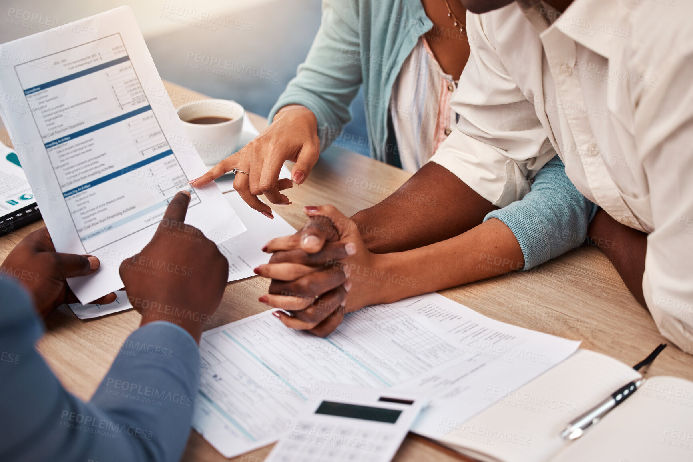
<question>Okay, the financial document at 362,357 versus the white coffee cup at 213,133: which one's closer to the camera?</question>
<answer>the financial document</answer>
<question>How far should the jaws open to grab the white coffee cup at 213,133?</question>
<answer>about 7.4 centimetres</answer>
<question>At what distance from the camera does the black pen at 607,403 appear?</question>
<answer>about 49.3 centimetres</answer>
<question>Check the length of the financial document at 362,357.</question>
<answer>about 30.7 centimetres</answer>
